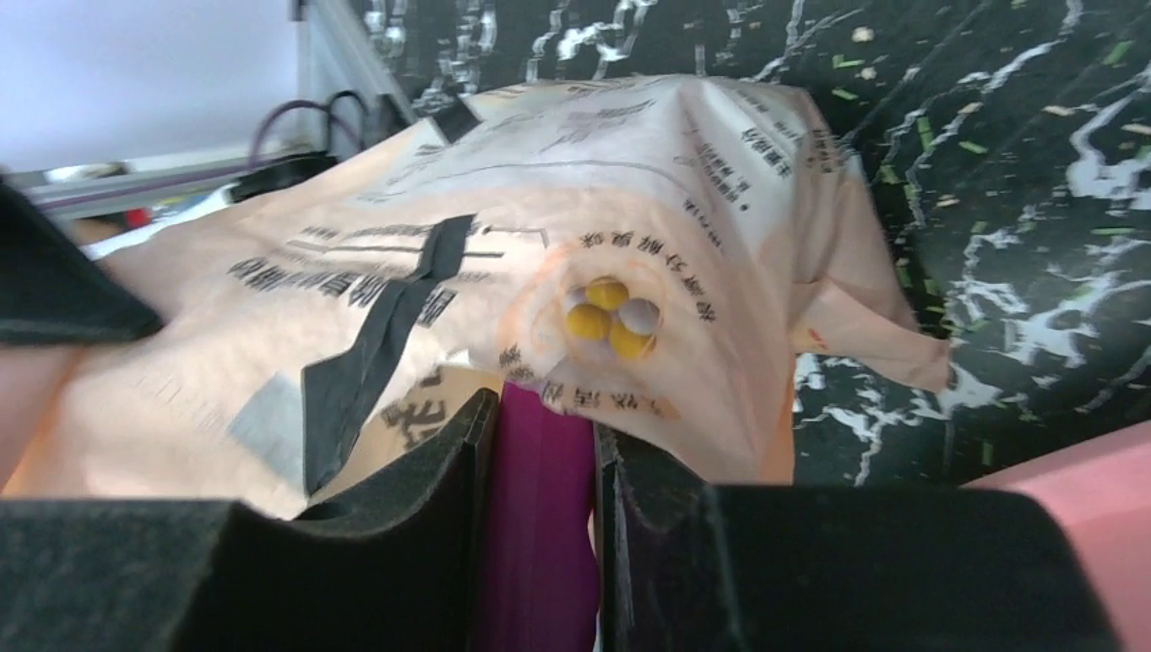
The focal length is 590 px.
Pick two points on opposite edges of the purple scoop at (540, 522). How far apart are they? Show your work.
True span ~ 1.8 cm
Edge pixels: (485, 517), (586, 527)
Apparent span = sqrt((586 - 485)**2 + (527 - 517)**2) = 101 px
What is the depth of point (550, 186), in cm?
14.9
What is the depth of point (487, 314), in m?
0.12
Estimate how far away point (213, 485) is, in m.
0.13
